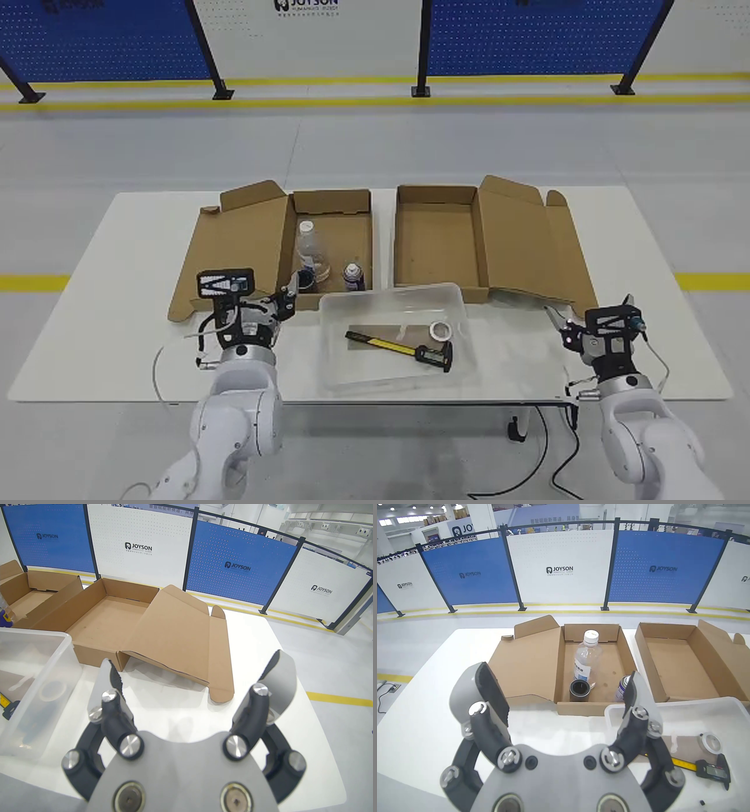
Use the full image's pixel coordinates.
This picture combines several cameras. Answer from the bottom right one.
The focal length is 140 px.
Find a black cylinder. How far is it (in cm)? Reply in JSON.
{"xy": [578, 692], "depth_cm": 35.2}
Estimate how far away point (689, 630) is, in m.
0.496
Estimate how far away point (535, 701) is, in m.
0.322
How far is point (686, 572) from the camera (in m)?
1.821
